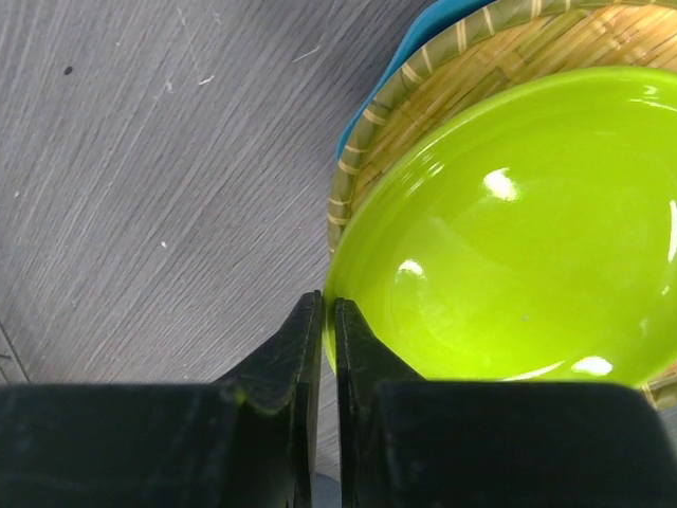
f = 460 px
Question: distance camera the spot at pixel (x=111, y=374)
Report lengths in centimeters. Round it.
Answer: ~32 cm

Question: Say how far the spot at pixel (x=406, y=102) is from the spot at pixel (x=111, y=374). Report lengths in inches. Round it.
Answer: ~11 in

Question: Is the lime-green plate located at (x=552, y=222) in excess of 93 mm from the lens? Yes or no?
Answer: yes

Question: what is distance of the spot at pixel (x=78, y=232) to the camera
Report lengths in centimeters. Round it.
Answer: ~26 cm

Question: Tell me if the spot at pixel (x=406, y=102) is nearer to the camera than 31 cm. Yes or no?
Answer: yes

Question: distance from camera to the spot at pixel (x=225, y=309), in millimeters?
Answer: ~266 mm

